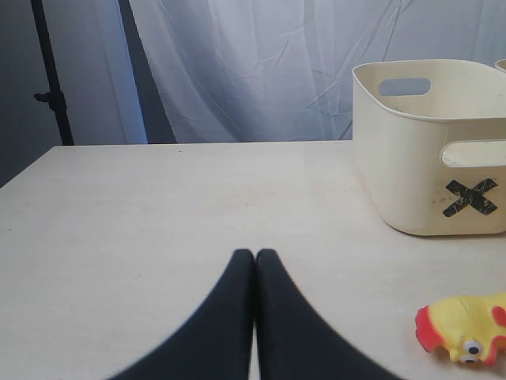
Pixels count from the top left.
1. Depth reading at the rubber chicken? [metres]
I'd estimate 0.291 m.
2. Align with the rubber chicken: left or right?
That's right.
